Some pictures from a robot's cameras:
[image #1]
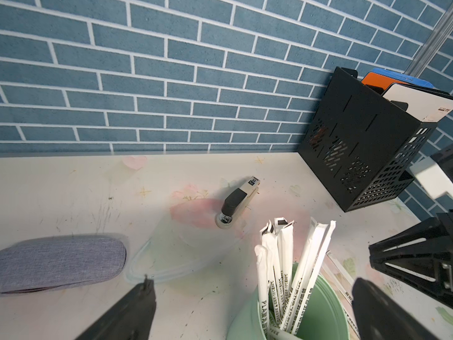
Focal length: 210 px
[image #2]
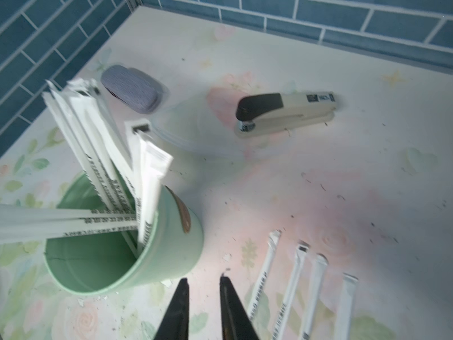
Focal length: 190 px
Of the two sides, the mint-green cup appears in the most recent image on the left.
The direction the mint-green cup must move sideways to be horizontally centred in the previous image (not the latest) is left.
